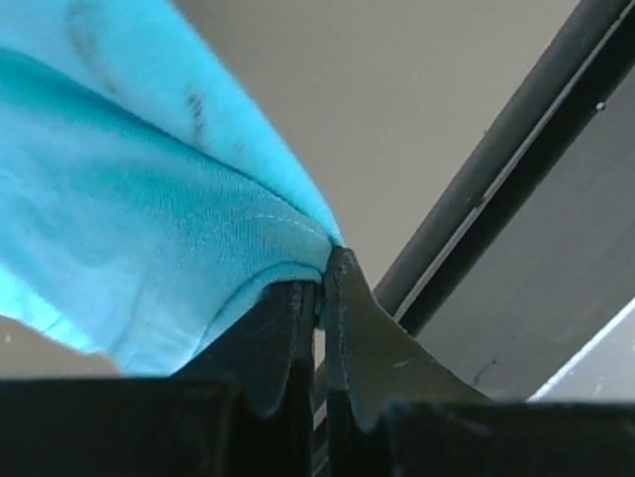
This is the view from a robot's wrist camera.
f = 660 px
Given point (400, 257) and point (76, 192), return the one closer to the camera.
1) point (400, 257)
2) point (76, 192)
2
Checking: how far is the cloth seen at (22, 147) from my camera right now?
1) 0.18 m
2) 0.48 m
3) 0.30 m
1
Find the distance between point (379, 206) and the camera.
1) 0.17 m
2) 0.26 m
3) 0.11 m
2
